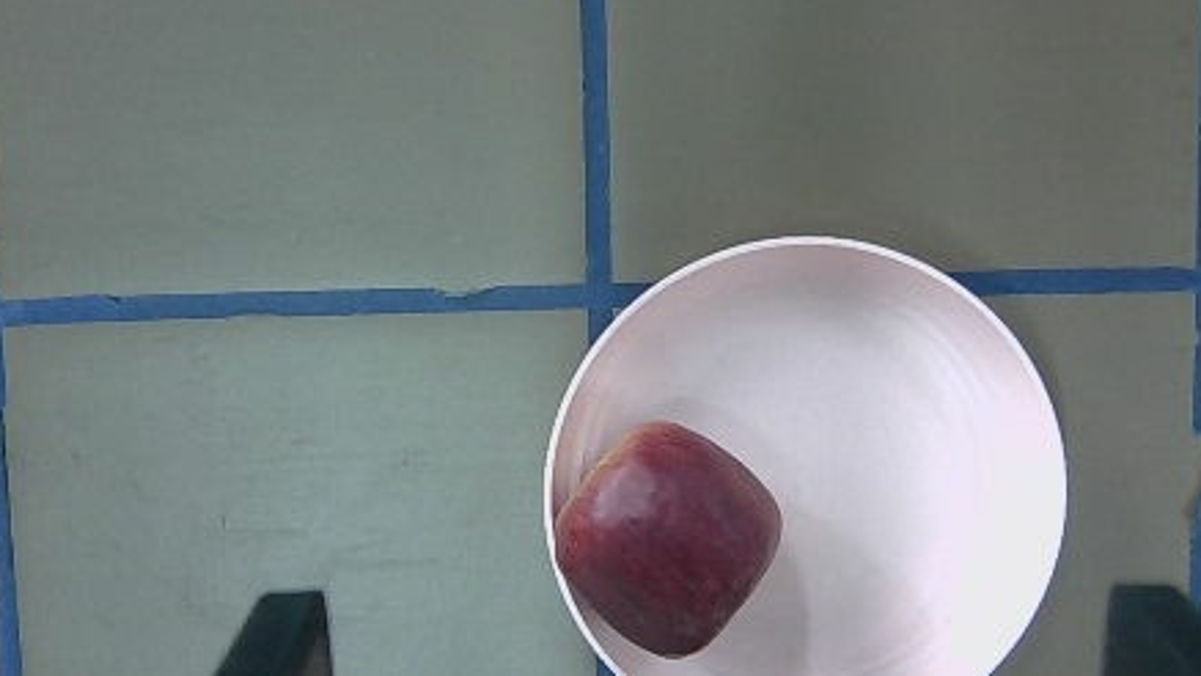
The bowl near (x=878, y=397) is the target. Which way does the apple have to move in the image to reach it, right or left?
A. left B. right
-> B. right
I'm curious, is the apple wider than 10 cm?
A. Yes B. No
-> B. No
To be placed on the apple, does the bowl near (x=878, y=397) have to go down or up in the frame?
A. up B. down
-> B. down
